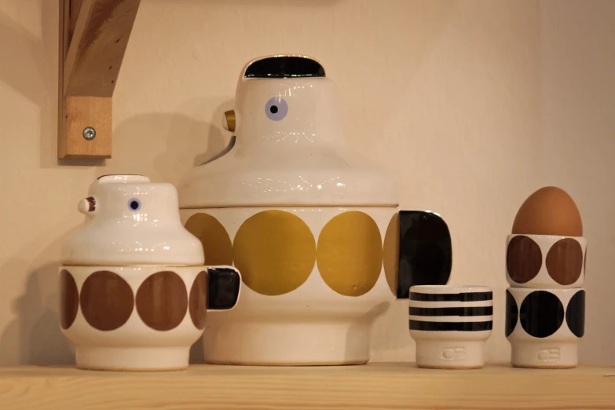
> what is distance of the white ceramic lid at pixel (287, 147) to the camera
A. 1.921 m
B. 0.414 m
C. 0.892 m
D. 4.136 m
C.
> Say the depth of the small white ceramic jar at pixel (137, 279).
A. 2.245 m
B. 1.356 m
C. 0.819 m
C.
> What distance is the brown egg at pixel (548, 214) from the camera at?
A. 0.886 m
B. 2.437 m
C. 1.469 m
A.
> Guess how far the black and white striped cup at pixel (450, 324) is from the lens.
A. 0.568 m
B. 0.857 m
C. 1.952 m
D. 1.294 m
B.
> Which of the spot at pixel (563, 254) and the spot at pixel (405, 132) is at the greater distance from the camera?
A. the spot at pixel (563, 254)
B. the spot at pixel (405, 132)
B.
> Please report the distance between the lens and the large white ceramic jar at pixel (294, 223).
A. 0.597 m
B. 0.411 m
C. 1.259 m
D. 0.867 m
D.
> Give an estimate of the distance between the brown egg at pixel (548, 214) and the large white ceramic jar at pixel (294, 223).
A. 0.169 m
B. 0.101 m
A.
